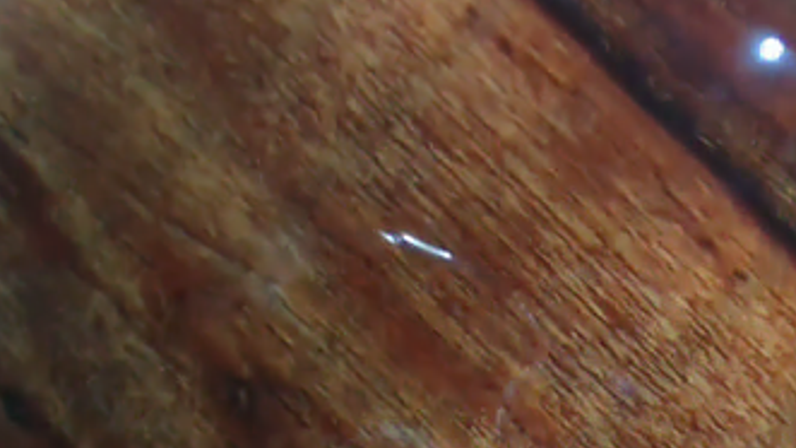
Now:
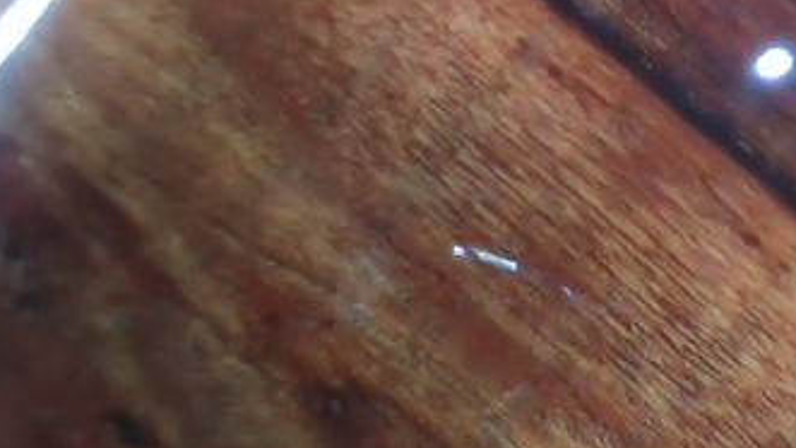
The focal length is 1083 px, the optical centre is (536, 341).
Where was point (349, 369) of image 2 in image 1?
[260, 357]
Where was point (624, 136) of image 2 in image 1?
[575, 121]
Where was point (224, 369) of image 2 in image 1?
[124, 348]
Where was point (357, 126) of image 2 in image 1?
[285, 91]
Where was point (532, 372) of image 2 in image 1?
[459, 374]
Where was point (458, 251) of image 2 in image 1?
[386, 236]
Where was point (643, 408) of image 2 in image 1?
[577, 422]
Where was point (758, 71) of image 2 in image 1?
[725, 59]
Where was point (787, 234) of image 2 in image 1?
[745, 241]
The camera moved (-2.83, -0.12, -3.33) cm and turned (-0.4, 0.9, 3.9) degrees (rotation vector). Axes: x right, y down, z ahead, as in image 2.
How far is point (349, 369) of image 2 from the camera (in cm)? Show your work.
Match in image 1: (260, 357)
Lens distortion: small
Corrected for the turn = (260, 357) rotated by (0.4, -0.9, -3.9) degrees = (243, 369)
Disparity in x = 243 - 349 = -106 px
Pixels from centre = 243 - 536 = -293 px
Depth = (focal length * move right - pixels from centre * move ahead) / disparity = (1083 * (-2.83) - (-293) * (-3.33)) / (-106) = (-3064.89 - 975.69) / (-106) = -4040.58 / (-106) = 38.1 cm
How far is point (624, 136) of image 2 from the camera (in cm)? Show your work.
Match in image 1: (575, 121)
Lens distortion: small
Corrected for the turn = (575, 121) rotated by (0.4, -0.9, -3.9) degrees = (543, 112)
Disparity in x = 543 - 624 = -81 px
Pixels from centre = 543 - 536 = 7 px
Depth = (focal length * move right - pixels from centre * move ahead) / disparity = (1083 * (-2.83) - 7 * (-3.33)) / (-81) = (-3064.89 - (-23.31)) / (-81) = -3041.58 / (-81) = 37.6 cm
